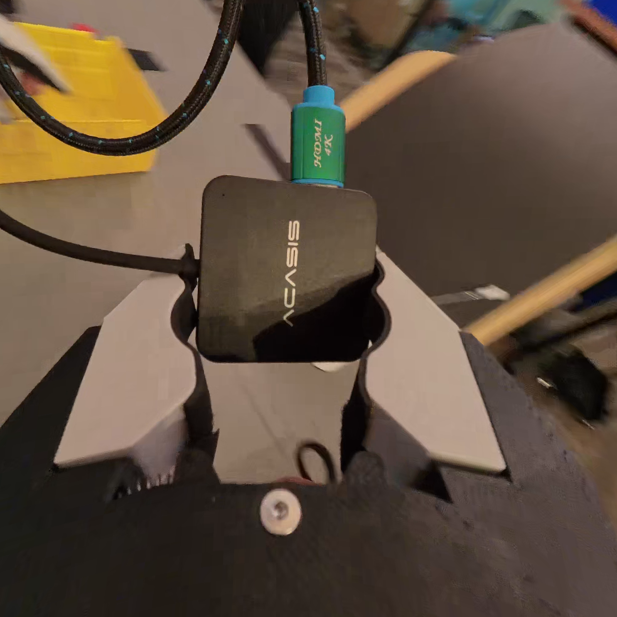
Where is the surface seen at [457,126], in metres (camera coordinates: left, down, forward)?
(-0.174, -0.220, 0.399)

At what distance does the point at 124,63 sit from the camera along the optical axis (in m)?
0.47

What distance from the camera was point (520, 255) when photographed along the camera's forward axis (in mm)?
373

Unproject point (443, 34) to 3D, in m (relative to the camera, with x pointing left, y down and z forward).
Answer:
(-1.862, -3.882, 4.584)

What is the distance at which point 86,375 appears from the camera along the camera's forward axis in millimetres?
73

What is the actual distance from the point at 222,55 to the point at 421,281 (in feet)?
1.07

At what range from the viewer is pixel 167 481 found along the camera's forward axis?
2.81 inches

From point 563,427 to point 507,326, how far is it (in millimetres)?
1887

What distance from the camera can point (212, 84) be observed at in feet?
0.34

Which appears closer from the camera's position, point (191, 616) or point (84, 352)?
point (191, 616)

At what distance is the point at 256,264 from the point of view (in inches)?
4.22

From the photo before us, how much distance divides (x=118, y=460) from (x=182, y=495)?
0.02m

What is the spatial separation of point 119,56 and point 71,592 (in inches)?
26.55

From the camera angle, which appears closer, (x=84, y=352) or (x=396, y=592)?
(x=396, y=592)

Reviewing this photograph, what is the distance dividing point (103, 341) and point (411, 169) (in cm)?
40.4

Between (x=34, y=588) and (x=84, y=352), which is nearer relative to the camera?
(x=34, y=588)

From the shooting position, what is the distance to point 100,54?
0.48m

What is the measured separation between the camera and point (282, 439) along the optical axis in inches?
16.43

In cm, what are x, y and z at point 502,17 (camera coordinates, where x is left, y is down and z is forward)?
(-277.9, -425.2, 477.9)

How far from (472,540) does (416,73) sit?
505mm

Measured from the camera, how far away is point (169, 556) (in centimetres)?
4.6
